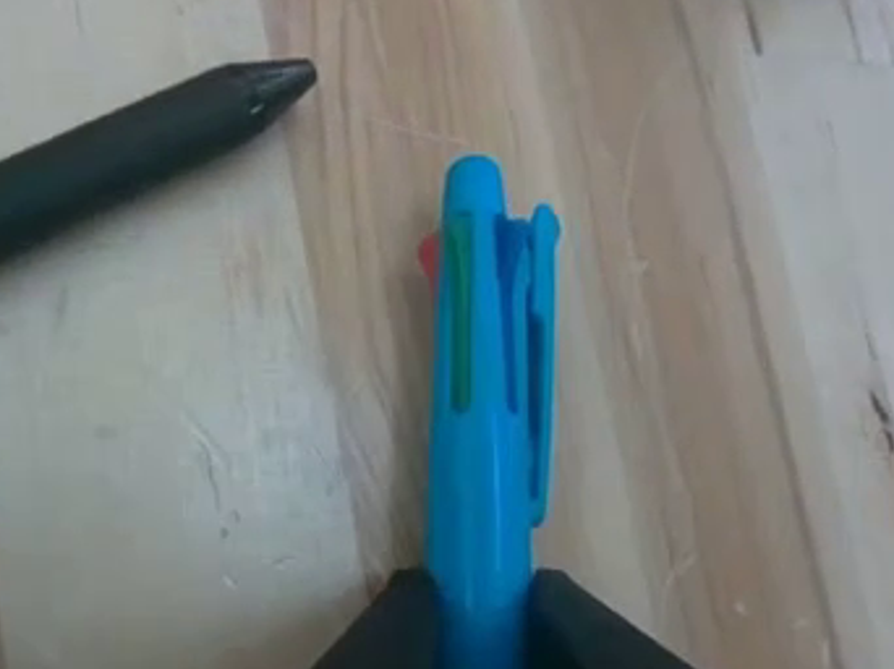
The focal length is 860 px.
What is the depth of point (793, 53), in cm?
15.9
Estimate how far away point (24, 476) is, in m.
0.098
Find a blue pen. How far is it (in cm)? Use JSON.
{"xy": [495, 372], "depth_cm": 10.7}
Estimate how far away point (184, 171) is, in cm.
10.9
